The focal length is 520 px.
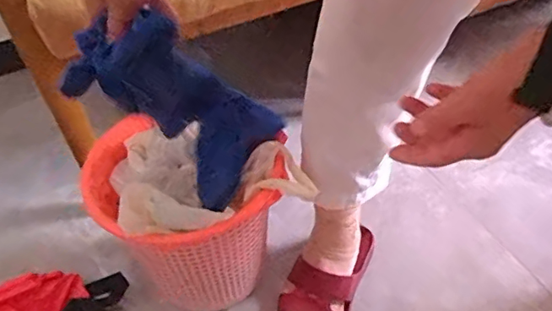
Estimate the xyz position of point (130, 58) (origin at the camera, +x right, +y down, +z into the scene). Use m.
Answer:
(-0.139, -0.092, 0.503)

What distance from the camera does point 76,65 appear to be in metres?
0.474

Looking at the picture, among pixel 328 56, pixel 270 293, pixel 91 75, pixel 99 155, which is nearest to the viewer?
pixel 91 75

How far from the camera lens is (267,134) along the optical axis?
686 mm

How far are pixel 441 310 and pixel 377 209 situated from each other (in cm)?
19.7

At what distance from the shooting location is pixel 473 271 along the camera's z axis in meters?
0.843

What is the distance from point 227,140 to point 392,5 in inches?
10.40

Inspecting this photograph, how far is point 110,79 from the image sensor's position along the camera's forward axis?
19.81 inches

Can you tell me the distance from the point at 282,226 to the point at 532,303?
40.7 cm

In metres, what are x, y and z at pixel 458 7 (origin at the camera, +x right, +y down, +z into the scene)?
(0.177, -0.143, 0.522)

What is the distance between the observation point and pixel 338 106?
584mm

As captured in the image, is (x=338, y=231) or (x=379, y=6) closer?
(x=379, y=6)

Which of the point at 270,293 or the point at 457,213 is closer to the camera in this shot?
the point at 270,293

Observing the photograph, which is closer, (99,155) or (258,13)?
(99,155)

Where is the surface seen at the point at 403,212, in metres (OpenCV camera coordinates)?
(0.222, 0.099, 0.910)

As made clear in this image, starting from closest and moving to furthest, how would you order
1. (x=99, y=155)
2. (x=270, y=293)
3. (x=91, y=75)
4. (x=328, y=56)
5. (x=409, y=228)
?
(x=91, y=75) < (x=328, y=56) < (x=99, y=155) < (x=270, y=293) < (x=409, y=228)

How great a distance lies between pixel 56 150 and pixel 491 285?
0.851 meters

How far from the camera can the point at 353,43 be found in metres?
0.531

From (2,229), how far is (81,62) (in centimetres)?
61.6

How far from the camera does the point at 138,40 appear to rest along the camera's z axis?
499 millimetres

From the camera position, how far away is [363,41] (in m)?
0.526

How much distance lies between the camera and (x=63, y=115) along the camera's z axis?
762 millimetres

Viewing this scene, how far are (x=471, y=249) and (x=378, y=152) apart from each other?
32.6 centimetres
